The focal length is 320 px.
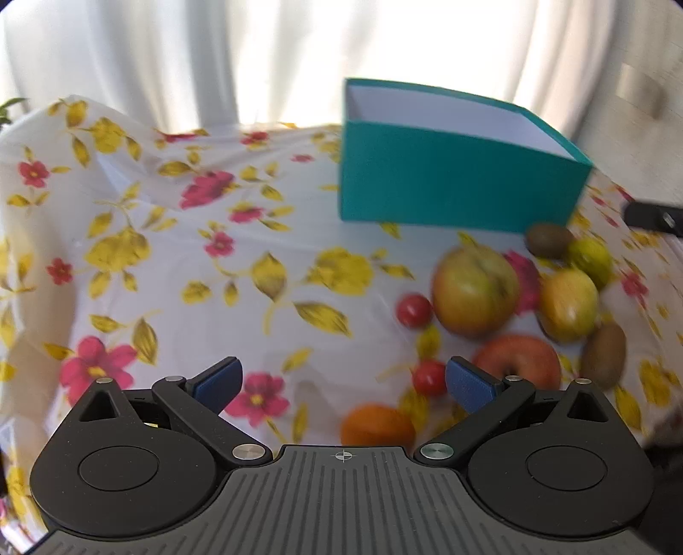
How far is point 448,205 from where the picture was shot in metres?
0.305

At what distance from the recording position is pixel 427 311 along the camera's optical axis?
9.16 inches

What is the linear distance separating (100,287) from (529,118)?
1.942 feet

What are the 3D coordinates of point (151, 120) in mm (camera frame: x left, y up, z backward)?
(333, 283, -435)

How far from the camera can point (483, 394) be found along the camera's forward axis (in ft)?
0.323

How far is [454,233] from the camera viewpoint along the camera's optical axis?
32.2 centimetres

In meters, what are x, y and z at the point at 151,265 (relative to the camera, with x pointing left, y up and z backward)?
(0.184, 0.016, -0.271)

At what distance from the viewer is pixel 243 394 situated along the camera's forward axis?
0.198m

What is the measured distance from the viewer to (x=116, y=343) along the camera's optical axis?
0.701 ft

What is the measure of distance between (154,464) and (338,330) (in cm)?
19.0

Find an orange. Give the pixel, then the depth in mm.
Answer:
(378,426), 155 mm

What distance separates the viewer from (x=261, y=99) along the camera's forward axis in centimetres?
45.1

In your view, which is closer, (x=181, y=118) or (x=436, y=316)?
(x=436, y=316)

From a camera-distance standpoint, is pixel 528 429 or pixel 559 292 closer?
pixel 528 429

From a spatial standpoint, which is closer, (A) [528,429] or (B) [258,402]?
(A) [528,429]

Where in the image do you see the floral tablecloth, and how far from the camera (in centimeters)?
[171, 265], 27.3 centimeters

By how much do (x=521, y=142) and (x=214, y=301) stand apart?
0.480 m

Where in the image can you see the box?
(461, 192)

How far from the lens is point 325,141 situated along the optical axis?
0.464 metres

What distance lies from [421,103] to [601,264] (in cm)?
32.7
